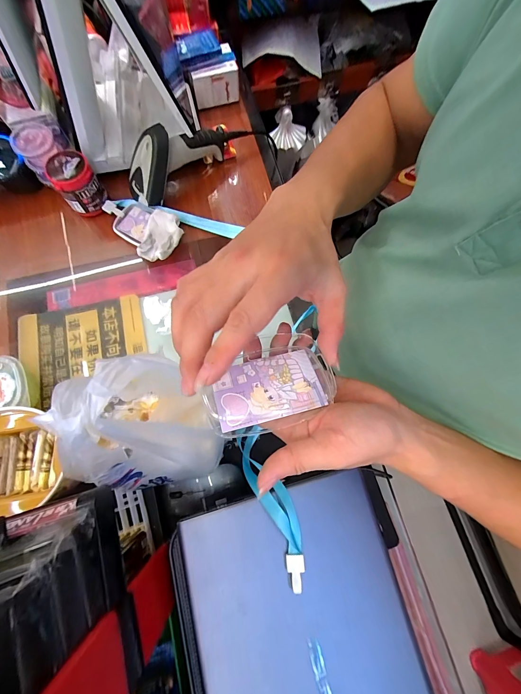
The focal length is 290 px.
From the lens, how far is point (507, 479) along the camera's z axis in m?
0.24

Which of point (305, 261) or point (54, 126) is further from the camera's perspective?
point (54, 126)

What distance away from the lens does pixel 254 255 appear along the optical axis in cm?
18.9

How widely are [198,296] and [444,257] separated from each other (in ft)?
0.58

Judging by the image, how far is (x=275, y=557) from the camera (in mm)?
325

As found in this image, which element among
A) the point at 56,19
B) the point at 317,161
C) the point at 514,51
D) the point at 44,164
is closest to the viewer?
the point at 514,51

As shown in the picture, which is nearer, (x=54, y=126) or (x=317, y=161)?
(x=317, y=161)

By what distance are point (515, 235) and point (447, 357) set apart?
93mm

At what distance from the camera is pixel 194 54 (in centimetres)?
53.7

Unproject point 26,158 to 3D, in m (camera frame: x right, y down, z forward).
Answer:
(-0.355, -0.286, 0.446)

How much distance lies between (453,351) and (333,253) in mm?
116

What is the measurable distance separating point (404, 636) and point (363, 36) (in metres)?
1.31

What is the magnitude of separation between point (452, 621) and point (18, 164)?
2.01 m

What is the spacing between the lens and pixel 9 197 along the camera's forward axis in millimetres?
523

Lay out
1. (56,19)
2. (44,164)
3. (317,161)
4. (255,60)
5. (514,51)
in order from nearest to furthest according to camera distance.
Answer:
(514,51)
(317,161)
(56,19)
(44,164)
(255,60)

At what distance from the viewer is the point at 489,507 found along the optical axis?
0.23 m

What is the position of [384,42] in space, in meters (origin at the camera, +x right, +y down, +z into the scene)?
(0.342, -0.839, 0.809)

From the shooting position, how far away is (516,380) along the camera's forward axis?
185mm

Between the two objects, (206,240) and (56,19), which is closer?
(56,19)

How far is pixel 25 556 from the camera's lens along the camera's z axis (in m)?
0.22

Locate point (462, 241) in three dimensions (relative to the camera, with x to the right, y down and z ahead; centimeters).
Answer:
(13.5, -7.1, 19.6)

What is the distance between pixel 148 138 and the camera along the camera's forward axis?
44.8 centimetres

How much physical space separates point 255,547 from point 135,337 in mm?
359
